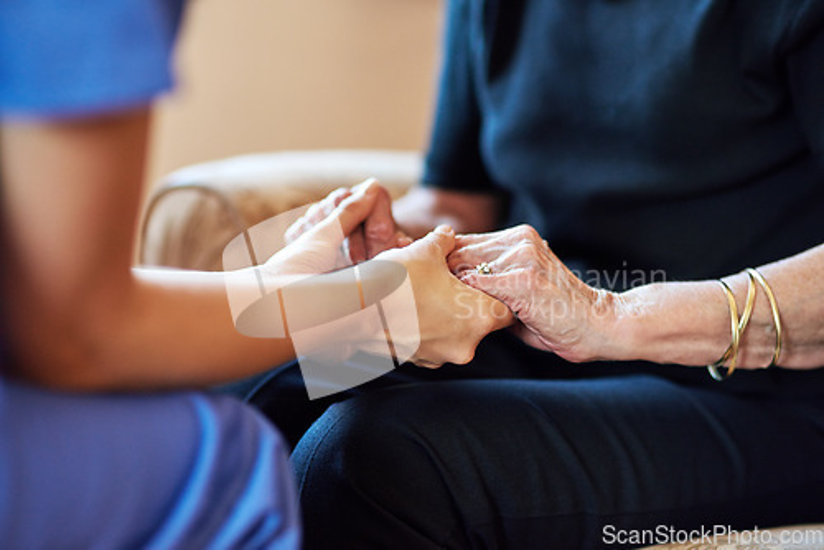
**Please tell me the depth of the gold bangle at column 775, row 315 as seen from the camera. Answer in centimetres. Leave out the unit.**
83.9

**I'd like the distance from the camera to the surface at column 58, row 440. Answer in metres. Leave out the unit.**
0.611

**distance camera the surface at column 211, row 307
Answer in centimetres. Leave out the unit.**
69.8

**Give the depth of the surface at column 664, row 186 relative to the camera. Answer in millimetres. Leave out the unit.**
927

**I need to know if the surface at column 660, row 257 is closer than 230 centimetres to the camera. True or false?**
true

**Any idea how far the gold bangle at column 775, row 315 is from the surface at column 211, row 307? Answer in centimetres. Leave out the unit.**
39.6

